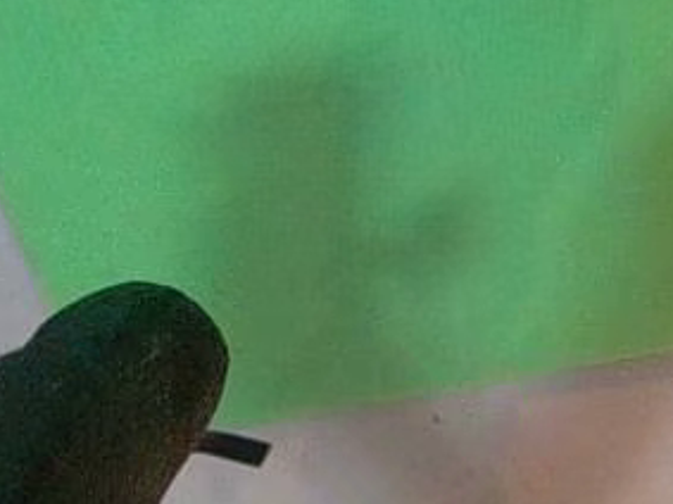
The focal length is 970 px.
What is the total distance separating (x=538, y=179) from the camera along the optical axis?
0.37m

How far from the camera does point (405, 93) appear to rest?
34.6 cm

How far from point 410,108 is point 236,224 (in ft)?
0.27

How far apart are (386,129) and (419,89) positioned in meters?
0.02

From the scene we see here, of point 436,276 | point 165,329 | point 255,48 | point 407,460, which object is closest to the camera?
point 165,329

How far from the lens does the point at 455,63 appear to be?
1.112 ft

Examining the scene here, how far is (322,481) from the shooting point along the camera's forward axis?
0.47 meters

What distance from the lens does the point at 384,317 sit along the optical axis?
40.6 centimetres

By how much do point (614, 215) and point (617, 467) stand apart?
0.16 metres

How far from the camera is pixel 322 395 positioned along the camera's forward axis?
0.43m

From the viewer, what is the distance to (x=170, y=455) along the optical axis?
0.304ft

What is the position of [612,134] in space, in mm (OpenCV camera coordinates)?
(104, -44, 359)

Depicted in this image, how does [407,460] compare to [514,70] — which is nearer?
[514,70]

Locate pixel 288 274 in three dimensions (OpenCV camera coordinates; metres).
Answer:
(-0.018, 0.009, 0.391)

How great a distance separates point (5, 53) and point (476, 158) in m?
0.17

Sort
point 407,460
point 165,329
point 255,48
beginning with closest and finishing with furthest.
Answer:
point 165,329 < point 255,48 < point 407,460

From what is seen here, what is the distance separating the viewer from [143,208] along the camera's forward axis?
14.53 inches

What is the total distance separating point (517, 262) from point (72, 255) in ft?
0.57

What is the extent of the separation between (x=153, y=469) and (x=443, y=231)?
11.85 inches

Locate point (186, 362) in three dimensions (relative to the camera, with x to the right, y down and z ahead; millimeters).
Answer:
(-14, 11, 95)

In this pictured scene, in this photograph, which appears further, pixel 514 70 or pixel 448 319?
pixel 448 319

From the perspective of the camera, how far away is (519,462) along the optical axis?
46.9 centimetres

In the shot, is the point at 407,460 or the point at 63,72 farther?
the point at 407,460
